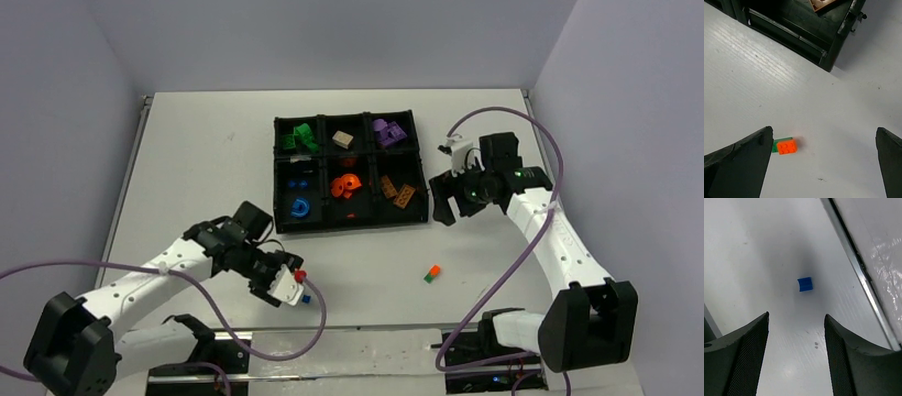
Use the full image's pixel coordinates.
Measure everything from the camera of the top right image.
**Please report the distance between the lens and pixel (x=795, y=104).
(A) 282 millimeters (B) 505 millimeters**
(A)

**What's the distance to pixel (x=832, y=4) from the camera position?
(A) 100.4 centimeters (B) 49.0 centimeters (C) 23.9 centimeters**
(C)

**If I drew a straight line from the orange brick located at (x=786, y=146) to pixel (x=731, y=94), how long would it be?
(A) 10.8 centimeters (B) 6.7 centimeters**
(A)

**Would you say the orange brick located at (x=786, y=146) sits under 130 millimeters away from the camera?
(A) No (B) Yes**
(A)

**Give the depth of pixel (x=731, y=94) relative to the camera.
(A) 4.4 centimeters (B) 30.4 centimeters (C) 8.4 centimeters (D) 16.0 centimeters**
(B)

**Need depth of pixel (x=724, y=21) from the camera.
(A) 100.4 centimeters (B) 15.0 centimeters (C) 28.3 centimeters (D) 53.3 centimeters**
(C)

